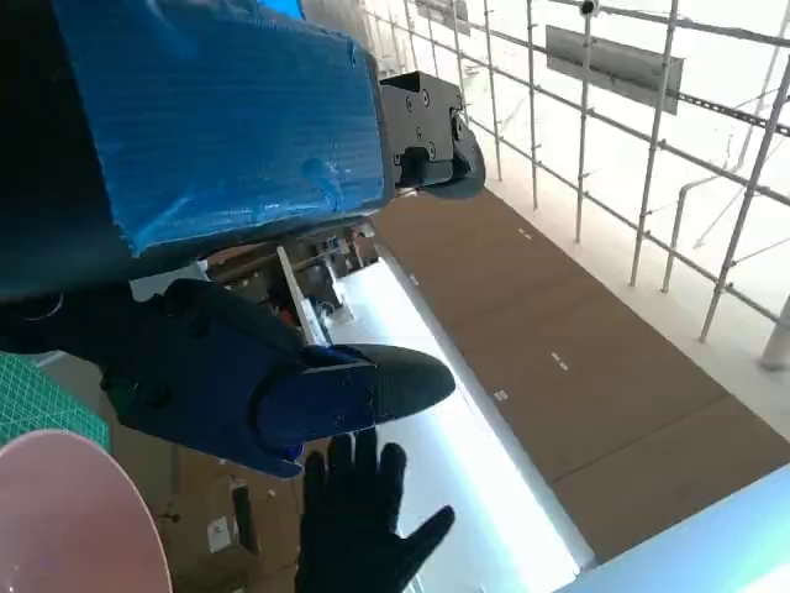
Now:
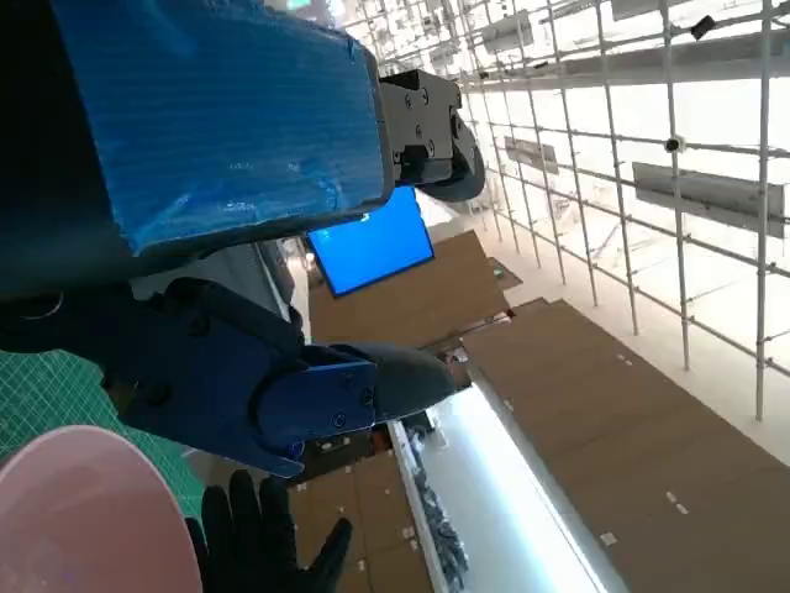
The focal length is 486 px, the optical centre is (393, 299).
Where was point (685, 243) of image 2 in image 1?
[588, 118]
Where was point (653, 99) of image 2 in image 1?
out of view
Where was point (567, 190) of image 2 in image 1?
[478, 55]
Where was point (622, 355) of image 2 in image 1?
[523, 229]
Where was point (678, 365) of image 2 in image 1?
[570, 237]
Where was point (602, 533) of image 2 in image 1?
[496, 391]
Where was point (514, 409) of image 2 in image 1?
[418, 283]
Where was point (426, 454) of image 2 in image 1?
[334, 329]
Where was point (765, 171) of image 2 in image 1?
[670, 42]
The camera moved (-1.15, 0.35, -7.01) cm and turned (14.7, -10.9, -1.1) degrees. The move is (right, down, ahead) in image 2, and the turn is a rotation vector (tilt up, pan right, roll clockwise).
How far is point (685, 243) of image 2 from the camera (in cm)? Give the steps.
Same point in image 1: (588, 118)
Lens distortion: small
Without the rotation = (588, 118) rotated by (-14.7, 10.9, 1.1) degrees = (692, 245)
Disparity in x = 692 - 685 = 7 px, too small to triangulate
Depth by eye ≈ 301.2 cm
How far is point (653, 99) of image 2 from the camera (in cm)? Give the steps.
Same point in image 1: out of view, so can't triangulate
Depth by eye ≈ 284.2 cm
